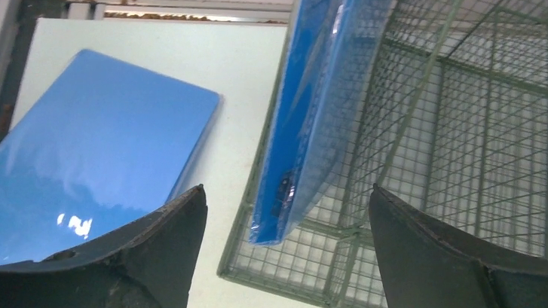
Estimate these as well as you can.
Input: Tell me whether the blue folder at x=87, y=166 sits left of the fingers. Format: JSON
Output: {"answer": true}
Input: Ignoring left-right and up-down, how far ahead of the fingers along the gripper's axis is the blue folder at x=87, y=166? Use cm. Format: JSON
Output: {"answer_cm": 10.3}
